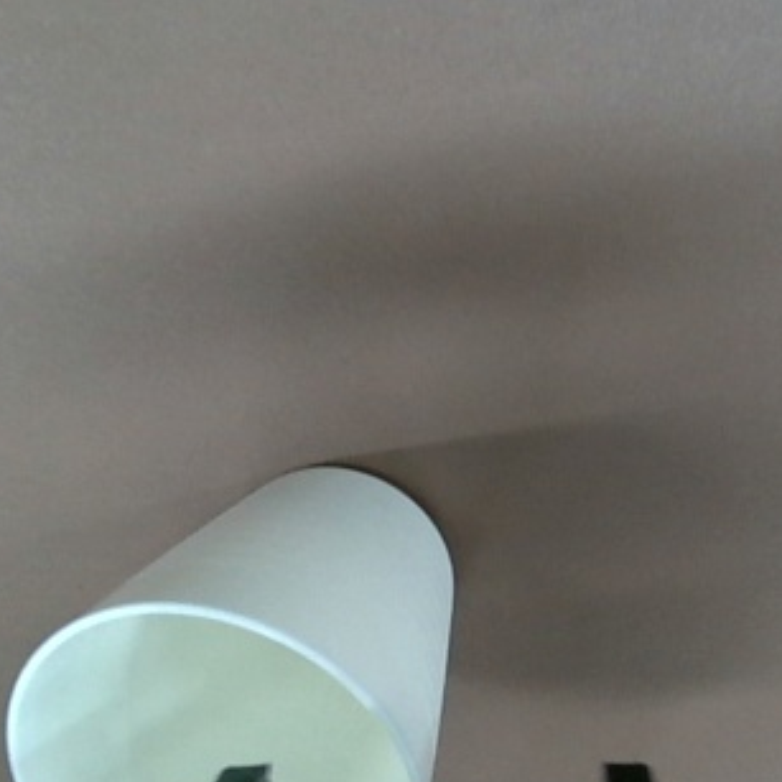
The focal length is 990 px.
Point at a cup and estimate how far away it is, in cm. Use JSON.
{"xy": [151, 701], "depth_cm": 19.9}
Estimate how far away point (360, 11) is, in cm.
19.8
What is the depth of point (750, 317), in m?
0.210
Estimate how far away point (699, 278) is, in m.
0.208
